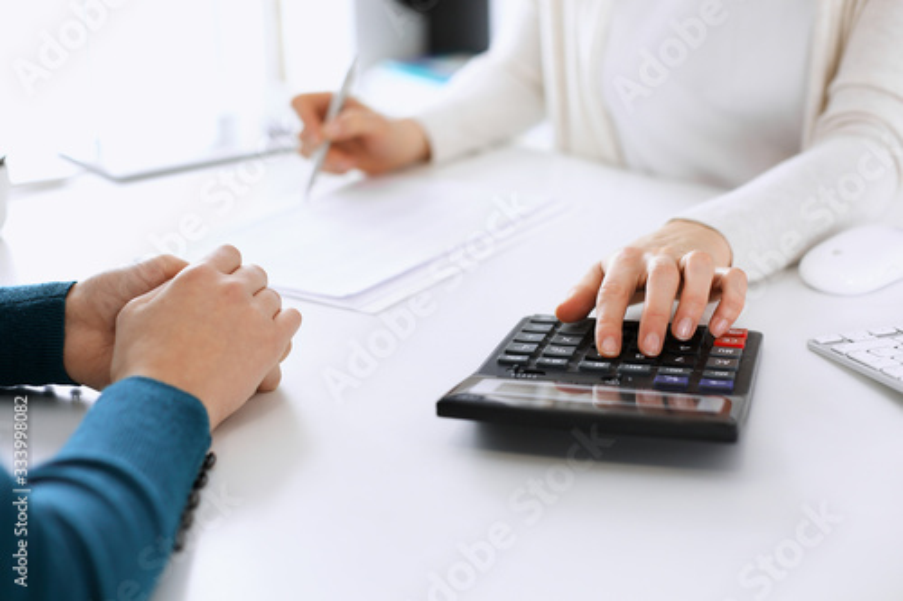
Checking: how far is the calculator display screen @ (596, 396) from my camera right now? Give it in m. I'd estimate 0.707 m.
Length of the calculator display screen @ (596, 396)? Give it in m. Estimated 0.133 m.
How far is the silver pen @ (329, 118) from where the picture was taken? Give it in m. I'd estimate 1.164 m.
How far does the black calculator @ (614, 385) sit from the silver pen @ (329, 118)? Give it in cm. They're about 51.3 cm apart.
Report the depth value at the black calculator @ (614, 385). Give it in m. 0.723 m, roughly.
